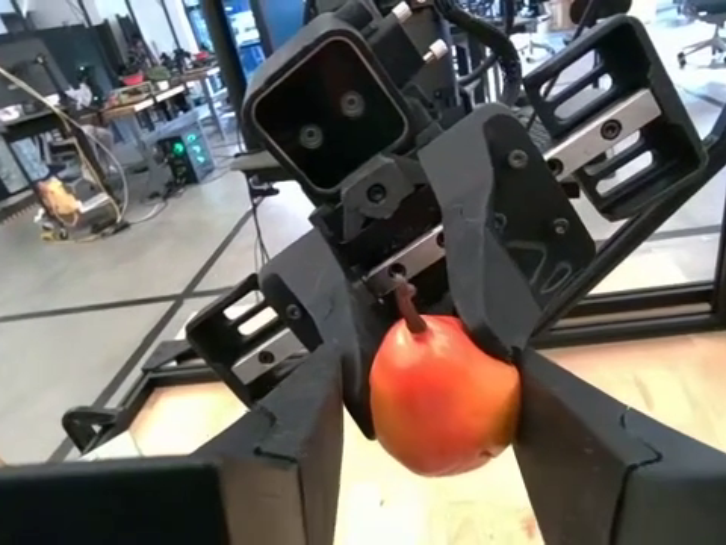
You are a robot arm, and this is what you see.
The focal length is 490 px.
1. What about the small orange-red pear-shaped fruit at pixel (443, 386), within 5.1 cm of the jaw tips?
yes
